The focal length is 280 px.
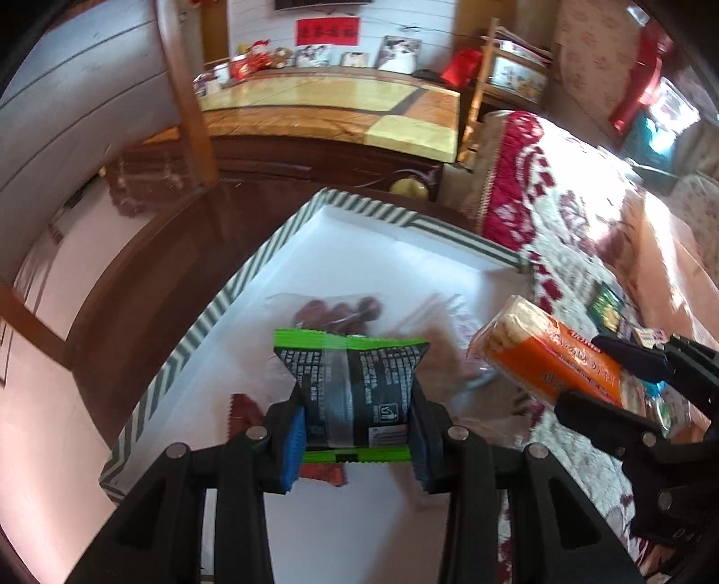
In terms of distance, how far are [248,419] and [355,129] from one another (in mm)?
489

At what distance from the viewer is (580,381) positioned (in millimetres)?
88

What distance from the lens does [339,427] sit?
0.092 m

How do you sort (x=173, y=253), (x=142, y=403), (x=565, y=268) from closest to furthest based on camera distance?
1. (x=142, y=403)
2. (x=173, y=253)
3. (x=565, y=268)

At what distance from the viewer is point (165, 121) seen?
220 millimetres

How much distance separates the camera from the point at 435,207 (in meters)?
0.309

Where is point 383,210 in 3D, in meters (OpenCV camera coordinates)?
(0.026, -0.095, 0.251)

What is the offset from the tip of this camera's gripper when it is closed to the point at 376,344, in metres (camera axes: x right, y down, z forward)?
(0.008, -0.021, -0.021)

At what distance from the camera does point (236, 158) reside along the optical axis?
0.559m

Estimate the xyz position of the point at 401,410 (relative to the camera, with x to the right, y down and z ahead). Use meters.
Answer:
(0.016, 0.036, 0.094)

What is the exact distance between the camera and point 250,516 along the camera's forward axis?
45 mm

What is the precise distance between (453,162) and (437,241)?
0.275 metres

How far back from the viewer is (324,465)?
13.7 centimetres

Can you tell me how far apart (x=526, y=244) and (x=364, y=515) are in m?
0.351

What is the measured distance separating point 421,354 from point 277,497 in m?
0.128

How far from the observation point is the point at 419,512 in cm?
13.6

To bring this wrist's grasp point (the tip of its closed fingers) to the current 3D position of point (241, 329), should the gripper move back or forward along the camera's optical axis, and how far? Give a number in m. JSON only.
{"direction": "forward", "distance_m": 0.069}

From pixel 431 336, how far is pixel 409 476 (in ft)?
0.323

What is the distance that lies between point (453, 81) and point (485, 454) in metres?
1.609

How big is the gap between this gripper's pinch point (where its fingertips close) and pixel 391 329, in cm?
8.5

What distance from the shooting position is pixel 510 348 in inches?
4.37

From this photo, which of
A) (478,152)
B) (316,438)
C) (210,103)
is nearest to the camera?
(316,438)

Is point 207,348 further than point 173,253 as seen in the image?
No

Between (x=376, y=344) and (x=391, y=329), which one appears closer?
(x=376, y=344)

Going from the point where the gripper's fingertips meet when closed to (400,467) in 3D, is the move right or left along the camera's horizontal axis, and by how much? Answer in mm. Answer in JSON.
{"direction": "right", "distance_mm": 29}

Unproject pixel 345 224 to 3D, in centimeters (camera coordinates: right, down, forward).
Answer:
(-1.0, -8.6, 27.0)

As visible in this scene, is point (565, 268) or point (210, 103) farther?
point (210, 103)
